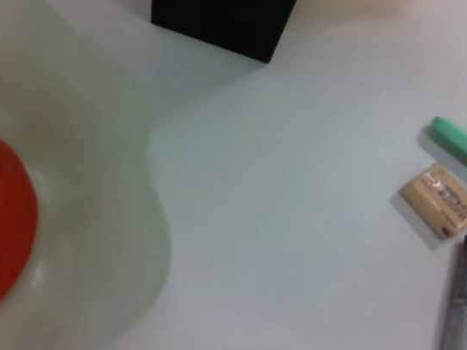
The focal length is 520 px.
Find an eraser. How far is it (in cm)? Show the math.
Pixel: (440, 200)
Edges: (421, 218), (460, 183)
Apparent span = sqrt((460 - 421)^2 + (218 - 183)^2) = 52 px
Physical span: about 2.6 cm
Distance from the camera = focal length * physical span / apparent span = 520 * 2.6 / 52 = 26.0 cm
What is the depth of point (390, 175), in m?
0.275
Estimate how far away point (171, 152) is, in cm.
26.7
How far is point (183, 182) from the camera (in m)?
0.261
